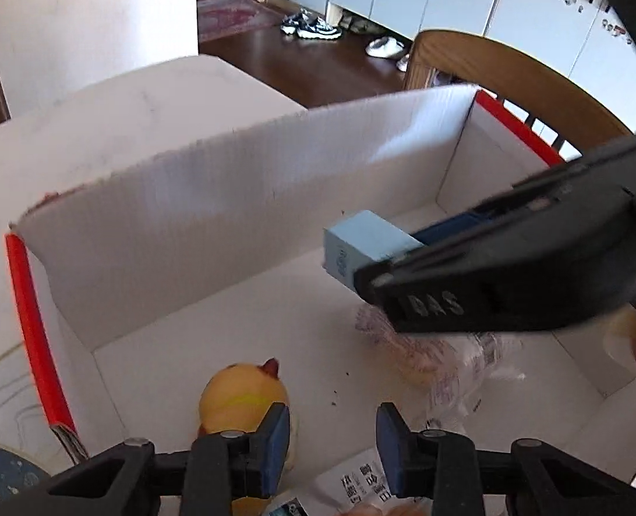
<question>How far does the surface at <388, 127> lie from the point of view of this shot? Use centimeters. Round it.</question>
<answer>about 25 centimeters</answer>
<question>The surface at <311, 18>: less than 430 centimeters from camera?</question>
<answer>yes</answer>
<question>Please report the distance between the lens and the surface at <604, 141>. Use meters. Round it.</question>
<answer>about 0.48 meters</answer>
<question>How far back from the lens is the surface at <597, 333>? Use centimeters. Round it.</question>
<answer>about 24 centimeters</answer>
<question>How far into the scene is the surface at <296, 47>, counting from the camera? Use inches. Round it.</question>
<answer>about 86 inches</answer>
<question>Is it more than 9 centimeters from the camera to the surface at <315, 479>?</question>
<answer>yes</answer>
